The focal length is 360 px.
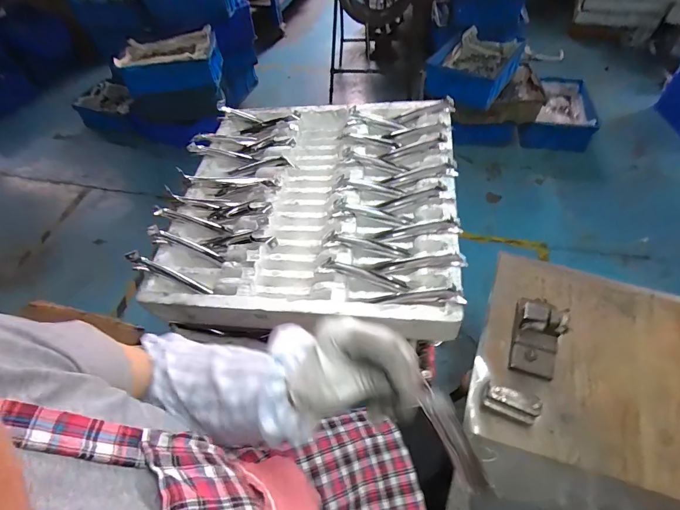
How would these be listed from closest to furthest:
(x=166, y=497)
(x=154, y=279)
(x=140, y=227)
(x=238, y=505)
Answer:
(x=166, y=497), (x=238, y=505), (x=154, y=279), (x=140, y=227)

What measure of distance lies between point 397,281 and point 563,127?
1.752 meters

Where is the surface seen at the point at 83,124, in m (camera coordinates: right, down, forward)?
(-1.593, -0.810, 2.226)

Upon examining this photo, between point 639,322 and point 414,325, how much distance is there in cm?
40.2

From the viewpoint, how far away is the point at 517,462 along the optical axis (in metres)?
0.509

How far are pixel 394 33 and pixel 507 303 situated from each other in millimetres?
2444

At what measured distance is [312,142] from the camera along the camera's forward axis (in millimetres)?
852

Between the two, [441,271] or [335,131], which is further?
[335,131]

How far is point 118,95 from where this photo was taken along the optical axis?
7.188ft

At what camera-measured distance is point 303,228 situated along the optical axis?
69.5 centimetres

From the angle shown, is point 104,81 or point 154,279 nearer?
point 154,279

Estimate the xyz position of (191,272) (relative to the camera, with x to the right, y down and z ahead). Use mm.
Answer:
(-278, 33, 671)

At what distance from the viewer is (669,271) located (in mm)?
1420

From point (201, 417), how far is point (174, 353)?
87 mm

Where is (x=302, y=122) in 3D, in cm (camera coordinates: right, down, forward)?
(-8.9, -31.5, 85.4)

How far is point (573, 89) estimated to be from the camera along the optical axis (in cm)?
205.6

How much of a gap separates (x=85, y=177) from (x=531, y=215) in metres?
2.294

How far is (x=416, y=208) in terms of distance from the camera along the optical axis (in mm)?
669

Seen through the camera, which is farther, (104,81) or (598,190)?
(104,81)

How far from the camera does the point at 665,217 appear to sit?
1606 millimetres

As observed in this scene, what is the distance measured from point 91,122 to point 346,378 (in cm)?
263.4

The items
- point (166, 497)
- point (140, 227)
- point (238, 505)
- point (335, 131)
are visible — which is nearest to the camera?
point (166, 497)

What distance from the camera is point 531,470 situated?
0.502 metres
